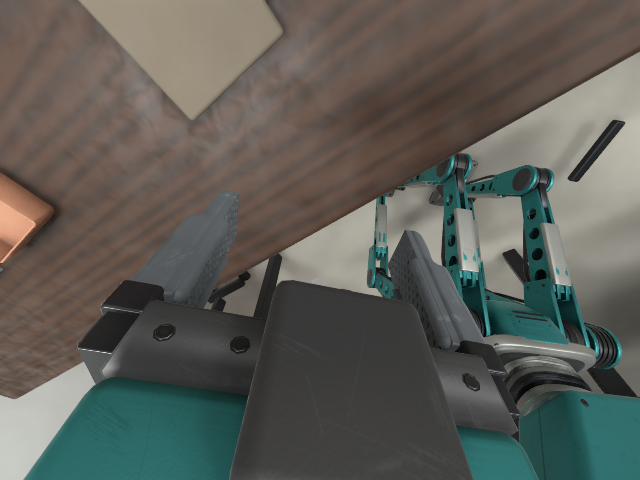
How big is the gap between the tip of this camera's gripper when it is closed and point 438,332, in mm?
84

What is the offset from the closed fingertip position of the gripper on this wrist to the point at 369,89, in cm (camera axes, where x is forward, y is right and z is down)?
(10.8, 5.0, -14.4)

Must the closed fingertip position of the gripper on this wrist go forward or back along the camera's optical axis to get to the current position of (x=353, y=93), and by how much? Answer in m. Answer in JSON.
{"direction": "forward", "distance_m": 0.110}

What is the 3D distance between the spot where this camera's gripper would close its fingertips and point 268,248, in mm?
253

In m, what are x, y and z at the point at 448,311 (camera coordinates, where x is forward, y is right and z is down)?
(0.105, 0.051, 0.028)

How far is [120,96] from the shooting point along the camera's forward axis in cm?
27.8

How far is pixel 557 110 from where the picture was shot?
93.3cm

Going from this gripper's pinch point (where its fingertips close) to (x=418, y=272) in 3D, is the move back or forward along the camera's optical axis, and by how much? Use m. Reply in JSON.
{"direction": "back", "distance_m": 0.034}

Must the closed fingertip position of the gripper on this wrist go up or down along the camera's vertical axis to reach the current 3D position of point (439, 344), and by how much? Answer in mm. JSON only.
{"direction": "down", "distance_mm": 43}

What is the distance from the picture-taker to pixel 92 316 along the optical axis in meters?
0.52

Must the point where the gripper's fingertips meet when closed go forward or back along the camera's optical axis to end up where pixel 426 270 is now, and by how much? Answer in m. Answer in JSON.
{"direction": "back", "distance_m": 0.032}

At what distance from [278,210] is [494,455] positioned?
325mm

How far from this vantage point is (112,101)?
28.1 centimetres

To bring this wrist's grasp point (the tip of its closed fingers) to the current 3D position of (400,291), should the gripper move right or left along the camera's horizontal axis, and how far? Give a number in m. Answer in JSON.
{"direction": "right", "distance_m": 0.043}

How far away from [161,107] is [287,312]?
1.061ft

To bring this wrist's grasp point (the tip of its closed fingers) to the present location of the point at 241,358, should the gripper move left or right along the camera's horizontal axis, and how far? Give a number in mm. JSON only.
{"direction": "left", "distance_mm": 18}

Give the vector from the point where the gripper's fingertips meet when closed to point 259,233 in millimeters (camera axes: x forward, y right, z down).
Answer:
(224, -86, -4)

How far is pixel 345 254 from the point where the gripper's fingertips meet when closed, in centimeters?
123.1

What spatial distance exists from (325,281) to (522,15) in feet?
4.45

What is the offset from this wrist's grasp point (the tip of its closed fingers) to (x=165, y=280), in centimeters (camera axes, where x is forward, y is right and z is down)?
(-7.1, -5.0, 1.8)
